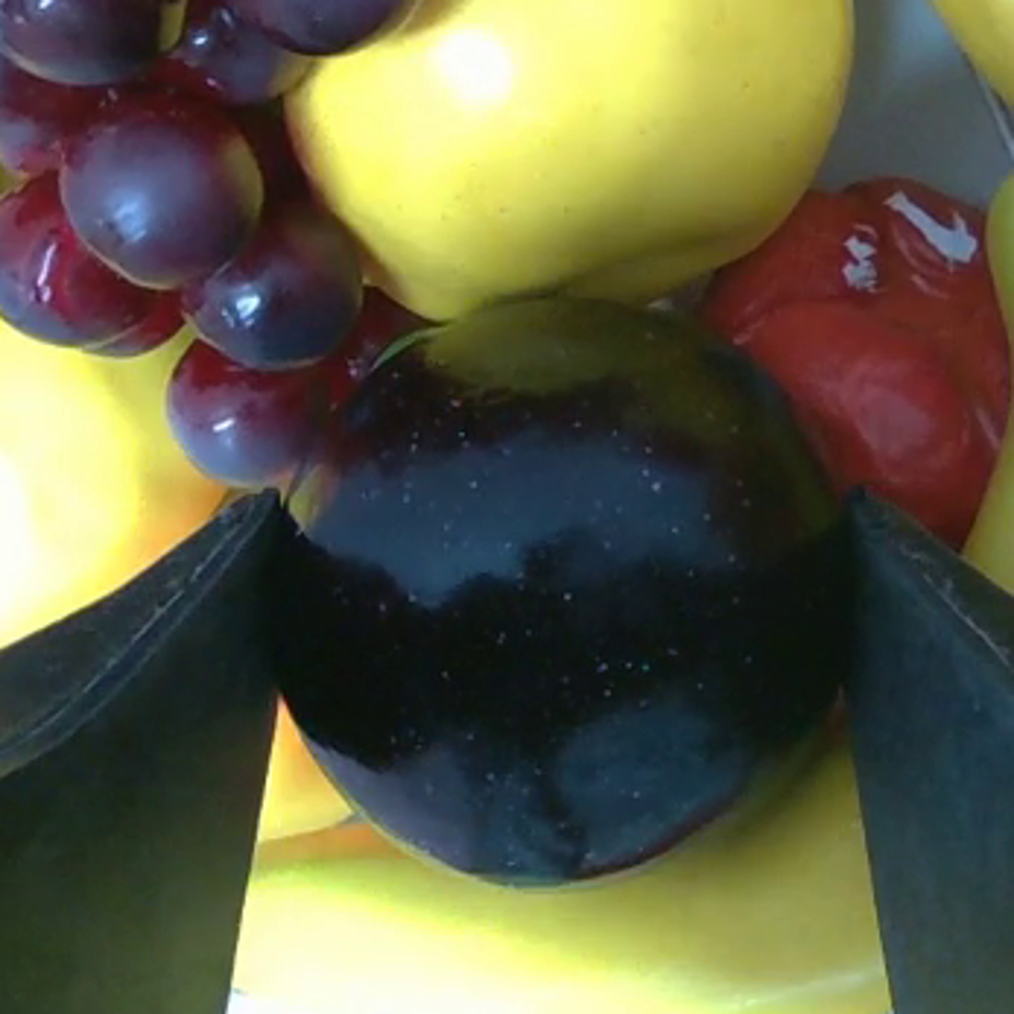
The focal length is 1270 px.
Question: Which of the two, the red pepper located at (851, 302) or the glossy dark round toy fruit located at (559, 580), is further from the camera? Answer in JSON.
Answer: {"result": "red pepper"}

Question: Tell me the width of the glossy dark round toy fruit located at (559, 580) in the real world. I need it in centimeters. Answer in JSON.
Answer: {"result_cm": 6.0}

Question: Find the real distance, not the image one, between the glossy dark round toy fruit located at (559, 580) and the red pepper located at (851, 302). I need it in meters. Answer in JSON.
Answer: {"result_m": 0.069}

